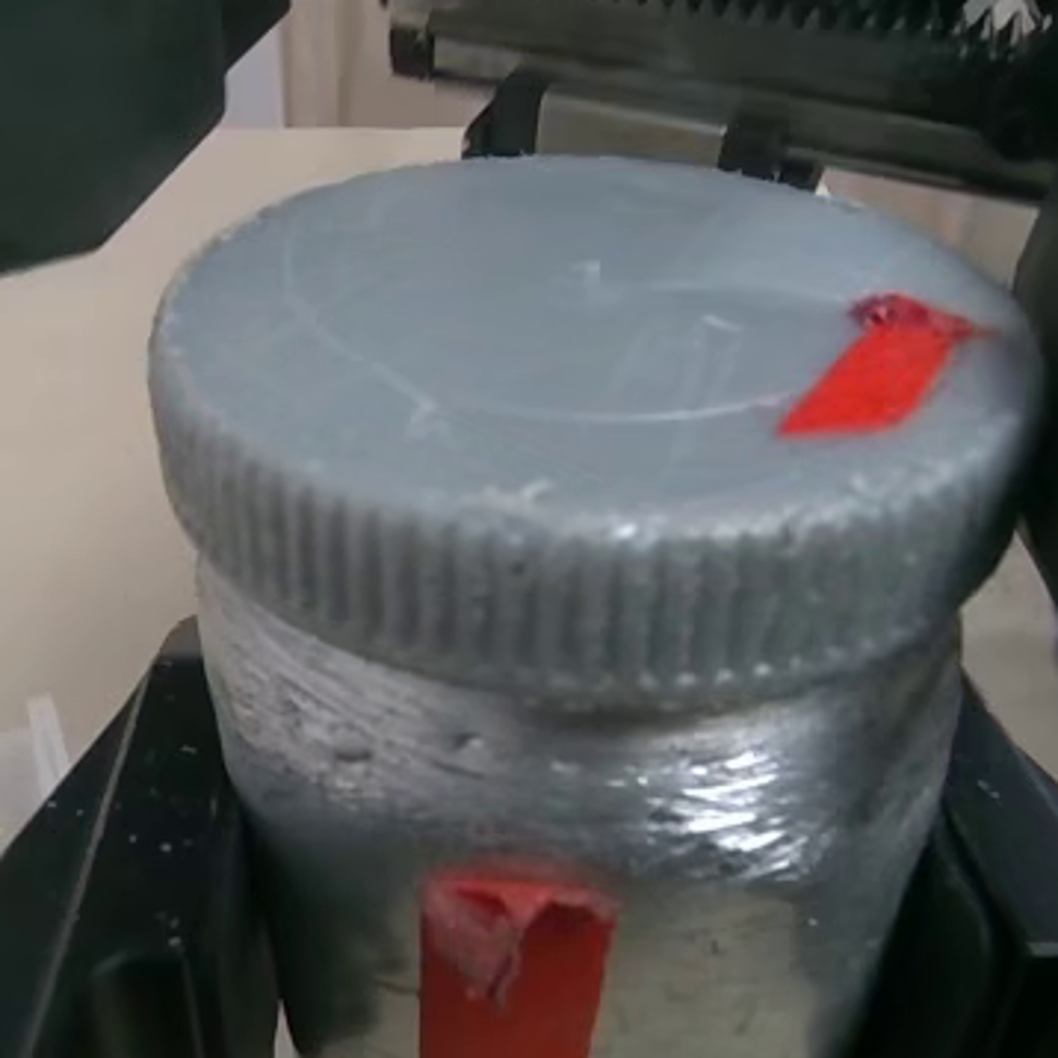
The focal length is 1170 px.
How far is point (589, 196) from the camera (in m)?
0.071
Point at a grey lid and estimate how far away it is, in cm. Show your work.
Position in the image: (474, 400)
Endpoints: (154, 400), (1021, 458)
Size in pixels = sqrt((1021 - 154)**2 + (458 - 400)**2) = 869 px
True size ~ 4.0 cm
Depth = focal length * true size / size in pixels = 1170 * 4.0 / 869 = 5.4 cm
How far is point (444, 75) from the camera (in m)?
0.115
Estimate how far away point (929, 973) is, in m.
0.065
